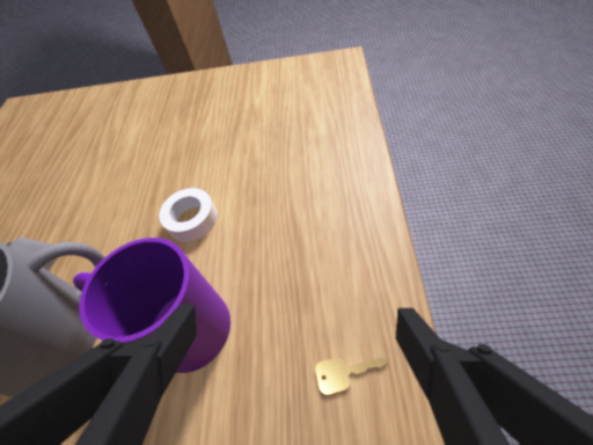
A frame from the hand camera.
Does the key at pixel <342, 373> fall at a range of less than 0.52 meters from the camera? yes
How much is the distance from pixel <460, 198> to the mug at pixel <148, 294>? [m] 1.3 meters
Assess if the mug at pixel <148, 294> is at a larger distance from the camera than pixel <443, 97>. no
